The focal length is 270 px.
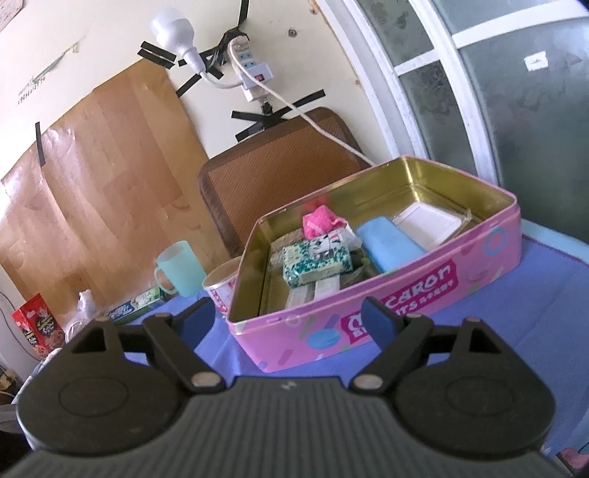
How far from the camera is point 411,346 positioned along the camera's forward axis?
0.069 m

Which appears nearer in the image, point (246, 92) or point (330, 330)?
point (330, 330)

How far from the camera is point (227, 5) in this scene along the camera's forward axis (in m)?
0.483

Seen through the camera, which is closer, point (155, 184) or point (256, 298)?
point (256, 298)

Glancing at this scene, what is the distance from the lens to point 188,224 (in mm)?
604

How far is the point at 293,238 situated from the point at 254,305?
16.5 cm

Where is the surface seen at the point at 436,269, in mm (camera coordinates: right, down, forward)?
(119, 27, 194)

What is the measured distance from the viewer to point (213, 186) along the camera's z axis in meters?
0.569

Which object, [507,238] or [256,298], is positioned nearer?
[507,238]

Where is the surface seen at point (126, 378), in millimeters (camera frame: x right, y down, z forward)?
(-38, 34, 51)

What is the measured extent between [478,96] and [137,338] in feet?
1.599

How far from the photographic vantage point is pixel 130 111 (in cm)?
50.3

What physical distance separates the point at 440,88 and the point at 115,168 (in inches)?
28.23

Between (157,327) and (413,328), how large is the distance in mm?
84

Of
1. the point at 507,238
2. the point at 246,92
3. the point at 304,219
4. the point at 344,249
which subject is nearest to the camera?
the point at 507,238

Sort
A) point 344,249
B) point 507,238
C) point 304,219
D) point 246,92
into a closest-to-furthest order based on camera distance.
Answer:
point 507,238 < point 344,249 < point 304,219 < point 246,92

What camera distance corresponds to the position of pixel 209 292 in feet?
1.234

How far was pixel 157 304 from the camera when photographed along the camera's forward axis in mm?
559

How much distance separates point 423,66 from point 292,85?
0.298 meters

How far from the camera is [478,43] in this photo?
9.69 inches

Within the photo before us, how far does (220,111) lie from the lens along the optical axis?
553 mm

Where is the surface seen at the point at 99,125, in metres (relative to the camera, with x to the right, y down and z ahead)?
(-0.437, -0.259, 0.495)

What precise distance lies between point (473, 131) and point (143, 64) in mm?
684
